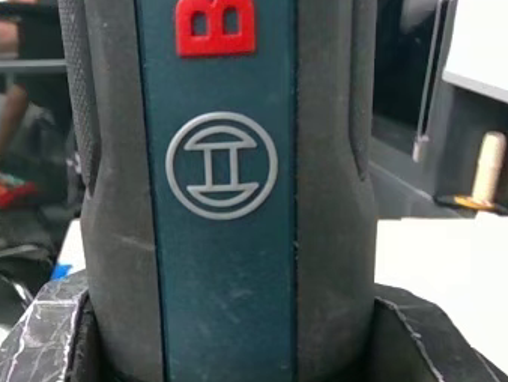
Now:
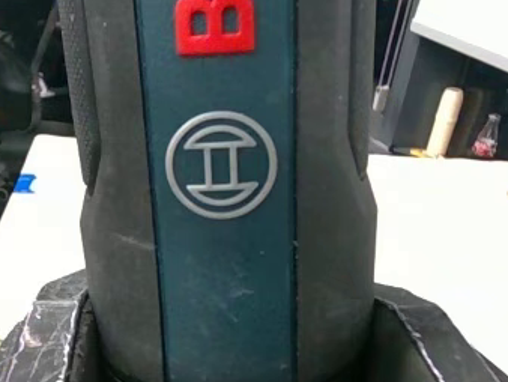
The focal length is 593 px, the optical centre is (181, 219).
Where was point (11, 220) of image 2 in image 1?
hidden
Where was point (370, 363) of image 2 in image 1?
on the gripper
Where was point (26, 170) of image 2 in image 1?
[64, 257]
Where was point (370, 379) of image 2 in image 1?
on the gripper
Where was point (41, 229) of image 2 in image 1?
hidden
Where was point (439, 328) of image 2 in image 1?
on the gripper
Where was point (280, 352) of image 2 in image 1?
on the gripper
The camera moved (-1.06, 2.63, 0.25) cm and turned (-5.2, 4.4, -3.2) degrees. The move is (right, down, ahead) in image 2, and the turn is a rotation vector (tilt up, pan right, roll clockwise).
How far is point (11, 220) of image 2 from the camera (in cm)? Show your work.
Match in image 1: hidden, so can't triangulate
Depth ≈ 52.9 cm
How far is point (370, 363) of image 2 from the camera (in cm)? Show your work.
Match in image 1: it moves with the camera, so can't triangulate
Depth ≈ 7.9 cm
